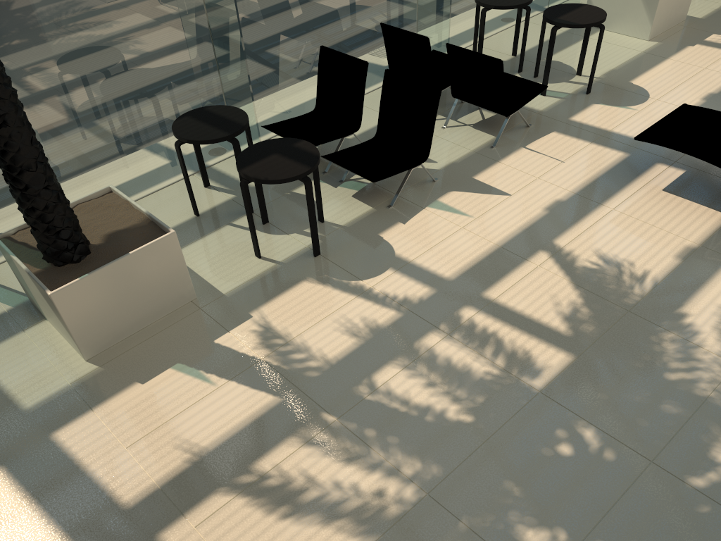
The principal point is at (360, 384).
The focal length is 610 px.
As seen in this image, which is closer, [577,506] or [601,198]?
[577,506]

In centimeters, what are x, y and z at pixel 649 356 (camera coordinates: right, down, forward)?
(205, -20, 436)

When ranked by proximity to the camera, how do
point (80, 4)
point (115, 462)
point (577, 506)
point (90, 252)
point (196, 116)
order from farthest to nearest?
point (196, 116) > point (80, 4) > point (90, 252) > point (115, 462) > point (577, 506)

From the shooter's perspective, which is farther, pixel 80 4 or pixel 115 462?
pixel 80 4

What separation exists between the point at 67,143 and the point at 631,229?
16.3ft

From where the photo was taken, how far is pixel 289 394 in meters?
4.28

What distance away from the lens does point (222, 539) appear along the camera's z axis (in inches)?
140

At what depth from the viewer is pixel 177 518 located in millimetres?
3675

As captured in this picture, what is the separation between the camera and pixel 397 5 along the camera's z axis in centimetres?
709

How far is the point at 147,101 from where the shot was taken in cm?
566

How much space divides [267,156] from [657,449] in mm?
3645

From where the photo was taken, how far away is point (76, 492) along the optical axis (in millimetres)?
3829

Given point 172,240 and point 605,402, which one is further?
point 172,240

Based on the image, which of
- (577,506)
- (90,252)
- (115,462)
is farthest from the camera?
(90,252)

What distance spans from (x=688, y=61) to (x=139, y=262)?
7.21m

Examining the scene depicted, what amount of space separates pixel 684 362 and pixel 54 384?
4495 mm

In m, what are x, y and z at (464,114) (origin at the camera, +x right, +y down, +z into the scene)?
(1.18, -3.07, 6.98)

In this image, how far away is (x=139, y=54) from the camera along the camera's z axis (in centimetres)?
539

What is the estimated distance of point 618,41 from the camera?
816cm

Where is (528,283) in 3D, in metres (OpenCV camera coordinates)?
(1.35, -0.82, 4.95)

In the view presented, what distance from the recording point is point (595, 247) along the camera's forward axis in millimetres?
5222

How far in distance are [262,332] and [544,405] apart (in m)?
2.15

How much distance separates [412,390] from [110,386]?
2174mm
